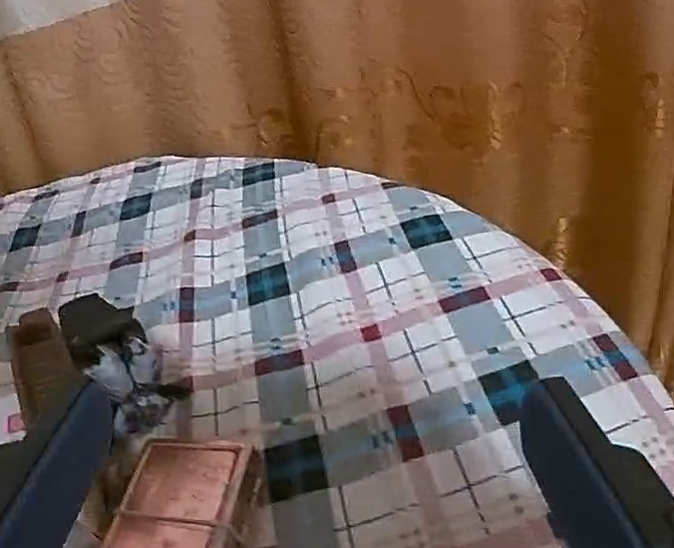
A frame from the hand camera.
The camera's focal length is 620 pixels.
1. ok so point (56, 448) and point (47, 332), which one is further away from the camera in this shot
Comparing point (47, 332) and point (56, 448), the more distant object is point (47, 332).
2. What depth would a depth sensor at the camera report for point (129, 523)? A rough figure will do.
The estimated depth of point (129, 523) from the camera is 18cm.
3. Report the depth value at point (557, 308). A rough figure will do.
Point (557, 308) has a depth from the camera of 24cm.
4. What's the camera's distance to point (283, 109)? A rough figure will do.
Point (283, 109) sits 51cm from the camera.
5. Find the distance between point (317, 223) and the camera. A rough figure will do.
Point (317, 223) sits 32cm from the camera.
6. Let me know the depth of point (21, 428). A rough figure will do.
The depth at point (21, 428) is 20cm.
